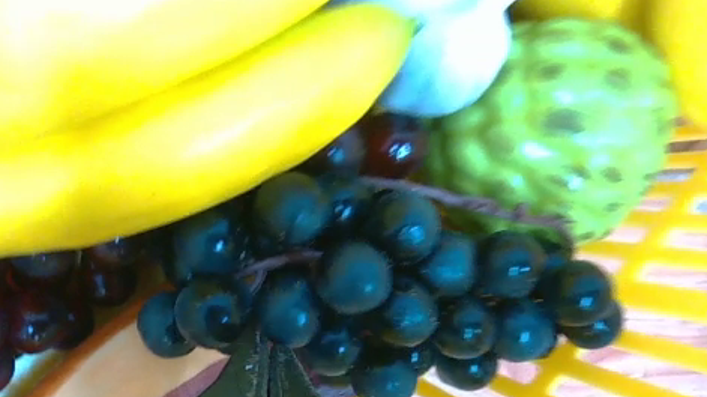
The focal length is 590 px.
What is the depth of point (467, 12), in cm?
15.0
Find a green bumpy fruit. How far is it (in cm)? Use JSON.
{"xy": [566, 136], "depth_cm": 15.9}
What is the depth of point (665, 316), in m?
0.169
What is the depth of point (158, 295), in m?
0.157
